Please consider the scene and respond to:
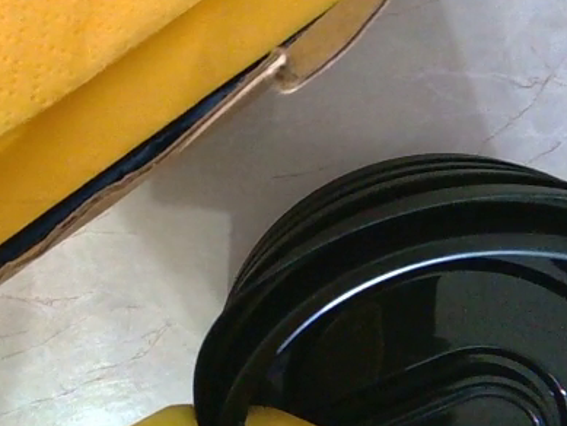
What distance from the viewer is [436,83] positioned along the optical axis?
133mm

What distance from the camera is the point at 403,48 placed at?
5.13 inches

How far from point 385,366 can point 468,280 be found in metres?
0.02

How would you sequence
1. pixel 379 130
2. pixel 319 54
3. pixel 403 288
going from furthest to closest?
1. pixel 379 130
2. pixel 403 288
3. pixel 319 54

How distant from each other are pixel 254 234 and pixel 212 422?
57 mm

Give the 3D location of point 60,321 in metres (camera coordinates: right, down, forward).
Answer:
(-0.053, 0.026, 0.131)

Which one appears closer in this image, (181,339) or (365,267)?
(365,267)

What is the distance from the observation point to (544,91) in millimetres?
137

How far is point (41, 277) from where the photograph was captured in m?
0.13

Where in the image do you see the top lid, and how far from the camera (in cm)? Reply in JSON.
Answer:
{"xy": [455, 355], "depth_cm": 10.1}

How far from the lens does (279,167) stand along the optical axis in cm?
13.1

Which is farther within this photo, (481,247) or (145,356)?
(145,356)

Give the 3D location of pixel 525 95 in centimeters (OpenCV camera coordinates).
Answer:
(5.4, -2.6, 13.6)

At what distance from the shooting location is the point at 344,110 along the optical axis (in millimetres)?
131

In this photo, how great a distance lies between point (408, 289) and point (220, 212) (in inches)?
2.00

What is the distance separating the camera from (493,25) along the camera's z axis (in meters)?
0.13

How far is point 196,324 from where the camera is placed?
13.5 cm
